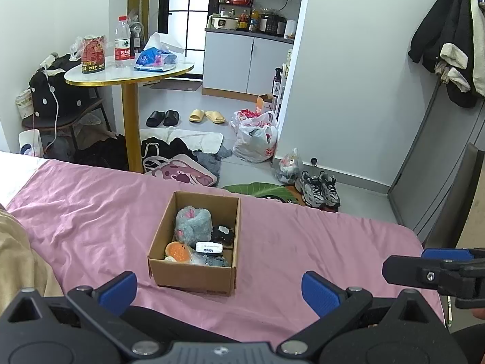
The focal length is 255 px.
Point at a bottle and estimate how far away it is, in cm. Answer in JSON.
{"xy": [121, 39], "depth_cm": 76.1}
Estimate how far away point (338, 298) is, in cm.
9.4
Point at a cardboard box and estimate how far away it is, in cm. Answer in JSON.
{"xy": [193, 279], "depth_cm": 44.4}
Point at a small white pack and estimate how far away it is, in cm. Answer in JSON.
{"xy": [209, 248], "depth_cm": 49.3}
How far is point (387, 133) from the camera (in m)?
1.318
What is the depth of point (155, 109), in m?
2.246
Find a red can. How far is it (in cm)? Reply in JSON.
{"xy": [91, 55], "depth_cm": 74.0}
